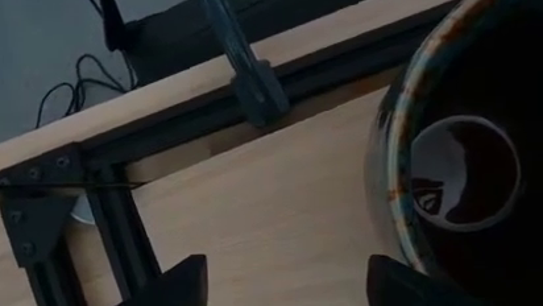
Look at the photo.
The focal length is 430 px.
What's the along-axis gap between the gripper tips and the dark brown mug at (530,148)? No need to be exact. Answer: Still 8 cm.
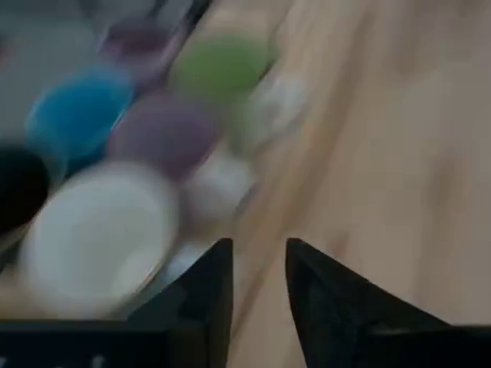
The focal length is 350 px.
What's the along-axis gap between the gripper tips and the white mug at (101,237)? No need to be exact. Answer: Still 8 cm.
